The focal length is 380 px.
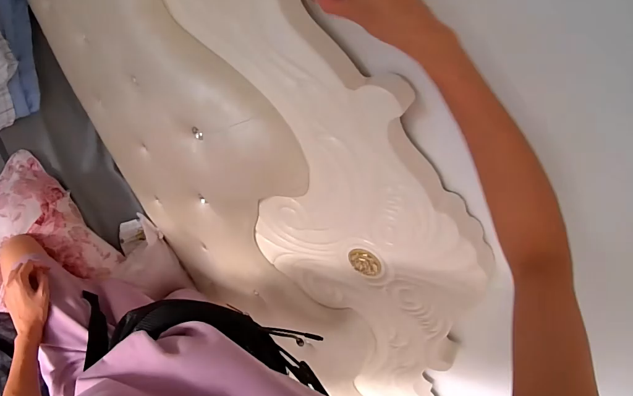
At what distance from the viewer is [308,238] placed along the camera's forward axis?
0.61 meters

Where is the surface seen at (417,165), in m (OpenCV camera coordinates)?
(0.122, -0.040, 0.446)

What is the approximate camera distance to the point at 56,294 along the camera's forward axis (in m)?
0.48

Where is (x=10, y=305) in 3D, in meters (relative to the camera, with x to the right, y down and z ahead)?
(-0.458, 0.160, 0.420)

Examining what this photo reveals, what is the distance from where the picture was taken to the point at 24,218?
58.0cm

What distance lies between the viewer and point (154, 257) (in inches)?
30.99

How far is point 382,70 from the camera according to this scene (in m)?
0.44

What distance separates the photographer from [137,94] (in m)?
0.55

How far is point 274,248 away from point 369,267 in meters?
0.20

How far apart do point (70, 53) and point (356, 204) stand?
61.5cm

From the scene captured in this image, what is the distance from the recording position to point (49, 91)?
65.1 centimetres

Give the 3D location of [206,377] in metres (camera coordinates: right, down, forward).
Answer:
(-0.083, 0.140, 0.265)

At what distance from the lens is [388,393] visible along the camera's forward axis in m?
0.80

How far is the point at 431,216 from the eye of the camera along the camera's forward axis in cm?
45.8

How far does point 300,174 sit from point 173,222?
36.3 cm
